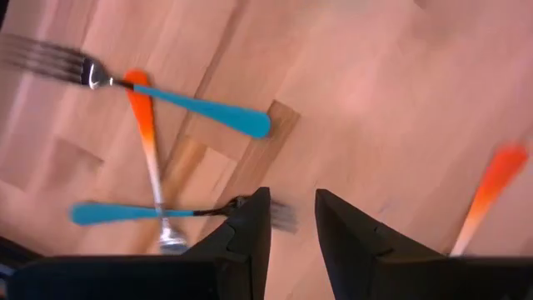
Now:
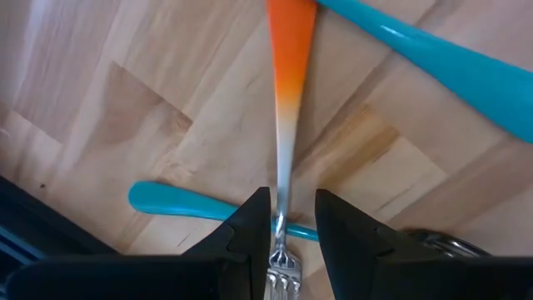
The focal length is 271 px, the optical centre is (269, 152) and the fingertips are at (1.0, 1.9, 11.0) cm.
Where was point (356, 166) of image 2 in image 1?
[193, 167]
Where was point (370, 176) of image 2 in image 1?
[201, 171]
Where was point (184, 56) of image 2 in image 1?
[95, 127]
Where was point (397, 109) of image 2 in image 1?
[201, 134]
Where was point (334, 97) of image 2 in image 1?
[170, 135]
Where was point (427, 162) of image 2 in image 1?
[224, 157]
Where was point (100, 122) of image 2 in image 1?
[50, 172]
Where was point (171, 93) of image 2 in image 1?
[91, 147]
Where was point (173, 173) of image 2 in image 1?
[97, 194]
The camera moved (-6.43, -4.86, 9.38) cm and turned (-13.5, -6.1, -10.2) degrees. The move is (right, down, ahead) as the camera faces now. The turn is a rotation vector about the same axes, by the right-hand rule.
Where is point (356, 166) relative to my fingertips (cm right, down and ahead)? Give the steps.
In image 1: (193, 167)
Lens distortion: small
With the camera's turn undone = (193, 167) rotated by (13.5, 6.1, 10.2) degrees = (226, 92)
Parallax in x = 226 − 356 = -130 px
Pixels from centre = 226 − 269 = -43 px
Depth = (focal length × move right − pixels from centre × move ahead) / parallax = (271 × (-6.43) − (-43) × 9.38) / (-130) = (-1742.53 − (-403.34)) / (-130) = -1339.19 / (-130) = 10.3 cm
Right of the camera = (x − centre x) × depth / focal length = (356 − 269) × 10.3 / 271 = 3.3 cm
Down from the camera = (y − centre y) × depth / focal length = (166 − 152) × 10.3 / 271 = 0.5 cm
Offset = (right, down, depth) − fingertips = (3.3, 0.5, 10.3) − (1.0, 1.9, 11.0) = (2.3, -1.4, -0.7) cm
Would the fingertips close on that exact spot? maybe
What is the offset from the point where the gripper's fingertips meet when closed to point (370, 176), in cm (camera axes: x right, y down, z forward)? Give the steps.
In image 1: (201, 171)
Lens distortion: small
With the camera's turn undone = (201, 171) rotated by (13.5, 6.1, 10.2) degrees = (234, 97)
Parallax in x = 234 − 370 = -136 px
Pixels from centre = 234 − 269 = -35 px
Depth = (focal length × move right − pixels from centre × move ahead) / parallax = (271 × (-6.43) − (-35) × 9.38) / (-136) = (-1742.53 − (-328.3)) / (-136) = -1414.23 / (-136) = 10.4 cm
Right of the camera = (x − centre x) × depth / focal length = (370 − 269) × 10.4 / 271 = 3.9 cm
Down from the camera = (y − centre y) × depth / focal length = (176 − 152) × 10.4 / 271 = 0.9 cm
Offset = (right, down, depth) − fingertips = (3.9, 0.9, 10.4) − (1.0, 1.9, 11.0) = (2.9, -1.0, -0.6) cm
Would the fingertips close on that exact spot? maybe
